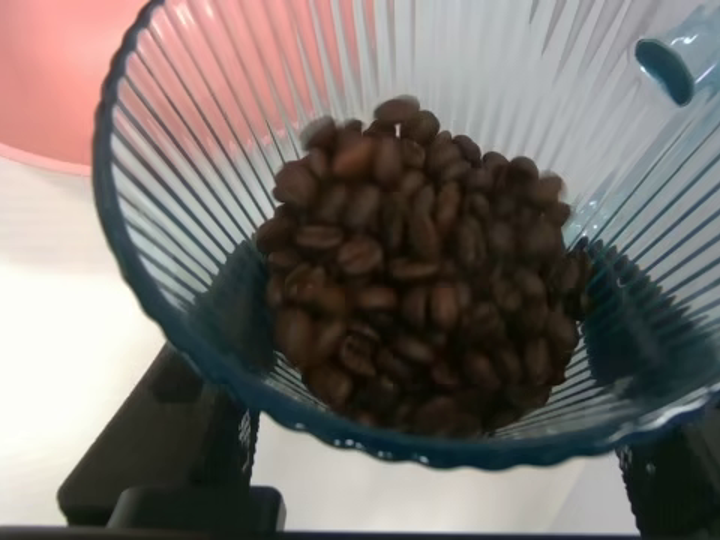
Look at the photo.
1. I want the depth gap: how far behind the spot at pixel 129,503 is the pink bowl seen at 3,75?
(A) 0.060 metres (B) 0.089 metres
B
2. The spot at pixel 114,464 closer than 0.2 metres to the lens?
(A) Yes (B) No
A
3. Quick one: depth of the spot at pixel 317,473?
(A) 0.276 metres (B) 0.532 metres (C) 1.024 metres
A
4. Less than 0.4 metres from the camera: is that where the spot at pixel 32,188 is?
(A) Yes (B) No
A
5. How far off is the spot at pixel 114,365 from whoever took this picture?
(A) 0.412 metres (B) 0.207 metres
B
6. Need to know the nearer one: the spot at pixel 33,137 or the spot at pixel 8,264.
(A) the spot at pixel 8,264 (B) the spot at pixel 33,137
B
